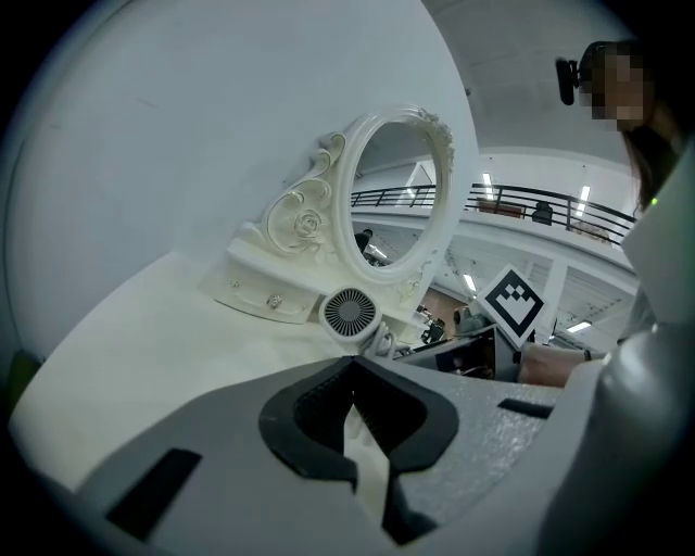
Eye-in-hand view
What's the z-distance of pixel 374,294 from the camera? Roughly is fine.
569 millimeters

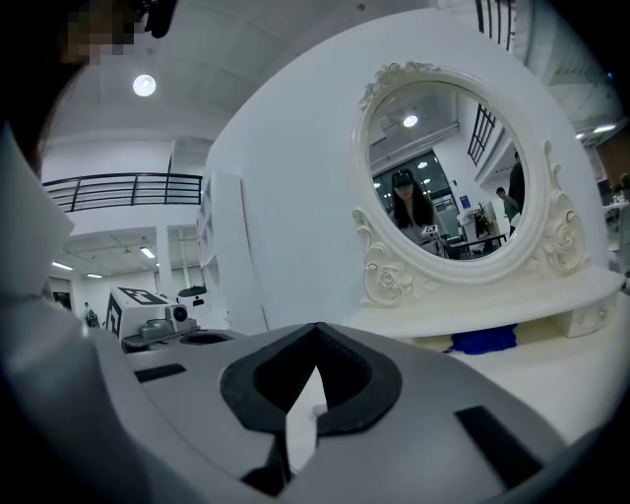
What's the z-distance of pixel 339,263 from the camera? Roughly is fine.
561 millimeters

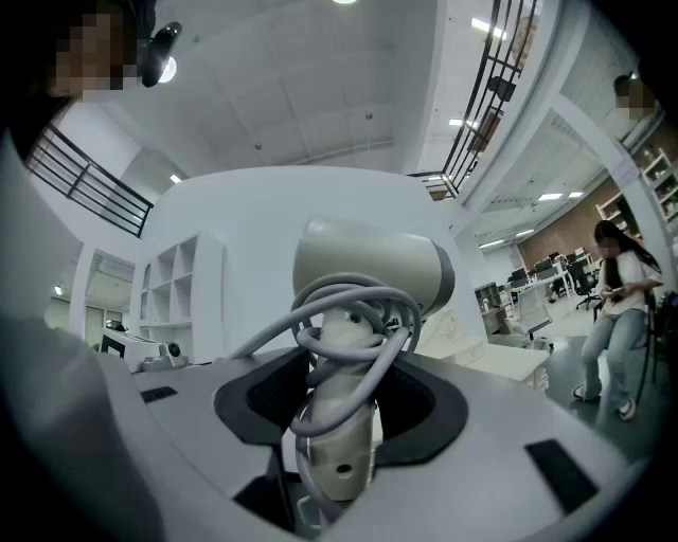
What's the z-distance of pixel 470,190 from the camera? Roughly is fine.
2247 millimeters

